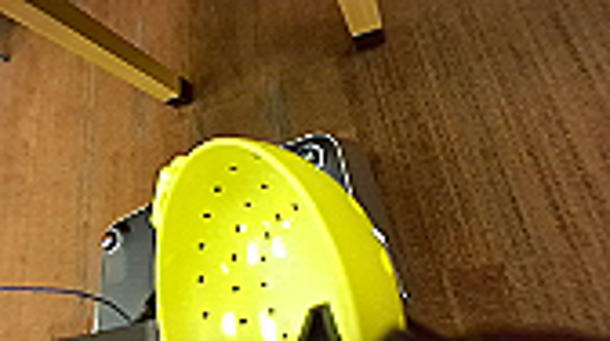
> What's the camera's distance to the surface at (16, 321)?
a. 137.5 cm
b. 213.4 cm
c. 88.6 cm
a.
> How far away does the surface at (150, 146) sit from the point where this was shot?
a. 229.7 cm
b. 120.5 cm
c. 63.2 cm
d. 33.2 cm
b.
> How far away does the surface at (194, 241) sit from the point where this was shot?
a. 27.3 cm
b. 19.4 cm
b.
